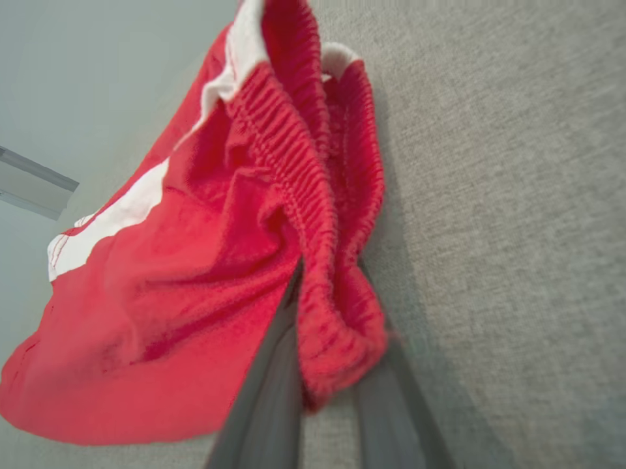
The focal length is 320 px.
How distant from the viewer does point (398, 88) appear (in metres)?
0.12

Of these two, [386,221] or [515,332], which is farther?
[386,221]

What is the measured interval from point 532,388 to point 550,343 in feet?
0.04

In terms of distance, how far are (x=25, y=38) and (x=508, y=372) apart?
34.07 inches

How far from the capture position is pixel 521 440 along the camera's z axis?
0.238ft

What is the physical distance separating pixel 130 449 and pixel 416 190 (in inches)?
7.12

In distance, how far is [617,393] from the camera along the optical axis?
64 millimetres

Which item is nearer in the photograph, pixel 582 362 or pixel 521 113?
pixel 582 362

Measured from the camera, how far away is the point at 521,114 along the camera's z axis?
0.09m

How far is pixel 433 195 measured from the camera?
9.9 centimetres

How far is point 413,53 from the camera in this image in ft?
0.40

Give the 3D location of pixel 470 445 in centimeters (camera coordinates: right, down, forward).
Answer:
(3.8, 5.2, 7.6)

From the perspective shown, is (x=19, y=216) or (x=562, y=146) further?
(x=19, y=216)

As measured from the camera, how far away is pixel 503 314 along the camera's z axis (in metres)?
0.08

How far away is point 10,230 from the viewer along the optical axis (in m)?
0.74

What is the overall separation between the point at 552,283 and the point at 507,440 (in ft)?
0.13

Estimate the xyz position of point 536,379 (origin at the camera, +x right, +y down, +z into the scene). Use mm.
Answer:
(52, 34, 73)

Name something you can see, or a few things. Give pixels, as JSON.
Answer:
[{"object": "stretchy waistband", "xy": [298, 182]}]
